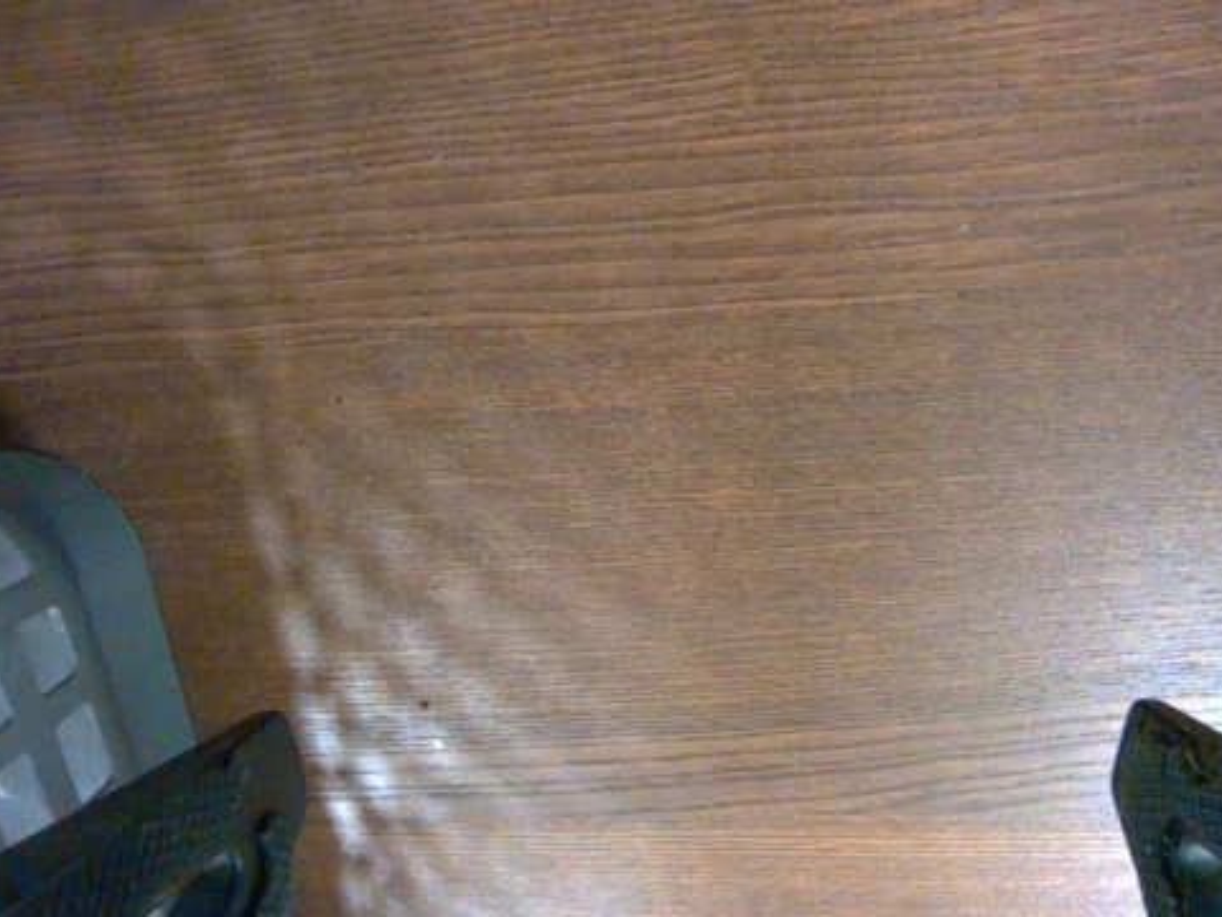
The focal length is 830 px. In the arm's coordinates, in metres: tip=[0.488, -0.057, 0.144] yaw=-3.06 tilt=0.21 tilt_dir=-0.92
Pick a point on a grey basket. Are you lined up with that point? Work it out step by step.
Grey basket: at (42, 709)
Going straight down, the gripper lands at: (772, 434)
Offset right in the picture ≈ -0.192 m
Offset up in the picture ≈ -0.070 m
Picture right, in the arm's axes = (cos(yaw), sin(yaw)) = (cos(-3.06), sin(-3.06)) = (-0.997, -0.082)
Picture up, in the arm's axes = (-sin(yaw), cos(yaw)) = (0.082, -0.997)
Move = offset right × picture right + offset up × picture up = -0.192 × (-0.997, -0.082) + (-0.070) × (0.082, -0.997) = (0.186, 0.086) m
Target = tip + move = (0.488, -0.057) + (0.186, 0.086) = (0.674, 0.029) m
Length of the move = √(0.186² + 0.086²) = 0.205 m
Lined up (within 0.02 m)? 0.205 ≥ 0.02, so no
